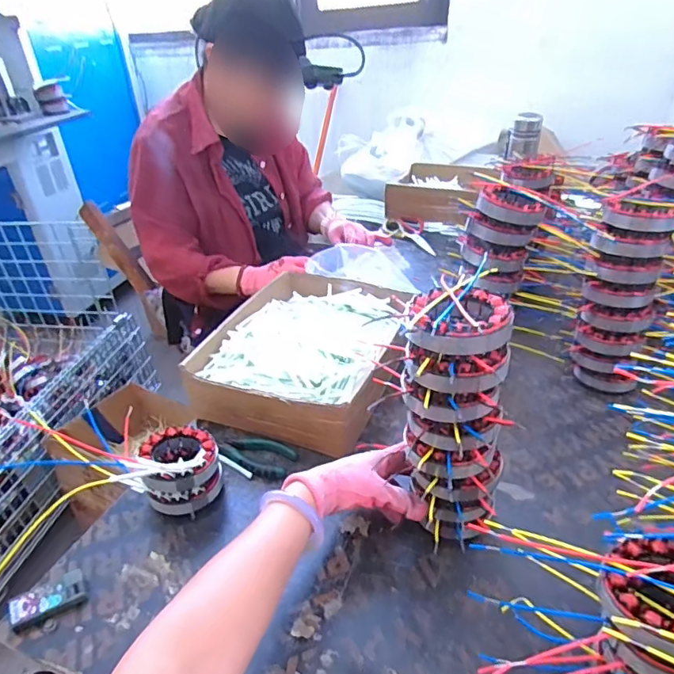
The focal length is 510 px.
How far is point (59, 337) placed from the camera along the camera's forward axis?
4.786 ft

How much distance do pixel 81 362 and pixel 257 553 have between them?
3.334 feet

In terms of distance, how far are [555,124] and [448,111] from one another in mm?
367

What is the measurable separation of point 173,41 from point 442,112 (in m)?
1.168

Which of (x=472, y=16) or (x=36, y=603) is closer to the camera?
(x=36, y=603)

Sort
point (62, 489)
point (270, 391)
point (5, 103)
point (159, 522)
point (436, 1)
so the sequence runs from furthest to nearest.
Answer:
point (436, 1), point (5, 103), point (62, 489), point (270, 391), point (159, 522)

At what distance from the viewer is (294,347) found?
0.699 m

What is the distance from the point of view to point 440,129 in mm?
1869

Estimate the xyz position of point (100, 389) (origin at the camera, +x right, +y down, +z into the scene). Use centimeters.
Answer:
(-60.1, 13.9, 129.3)

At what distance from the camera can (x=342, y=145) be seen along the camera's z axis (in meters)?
1.718

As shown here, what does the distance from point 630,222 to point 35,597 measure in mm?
783

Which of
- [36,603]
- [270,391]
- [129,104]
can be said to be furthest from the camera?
[129,104]

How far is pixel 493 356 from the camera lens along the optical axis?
1.405ft

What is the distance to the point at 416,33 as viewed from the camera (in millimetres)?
1839

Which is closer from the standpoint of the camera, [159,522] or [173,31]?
[159,522]

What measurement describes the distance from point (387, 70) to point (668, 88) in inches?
34.97

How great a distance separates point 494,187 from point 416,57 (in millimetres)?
1378

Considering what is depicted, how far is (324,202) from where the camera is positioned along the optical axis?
1.266m

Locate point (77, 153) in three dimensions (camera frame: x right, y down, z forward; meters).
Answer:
(-0.899, -0.623, 1.831)

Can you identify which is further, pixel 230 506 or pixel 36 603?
pixel 230 506

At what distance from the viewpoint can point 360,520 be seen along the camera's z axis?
55.8 cm

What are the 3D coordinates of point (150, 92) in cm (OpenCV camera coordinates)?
(-77.4, -99.5, 221.3)

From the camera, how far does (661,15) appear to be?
161.5cm
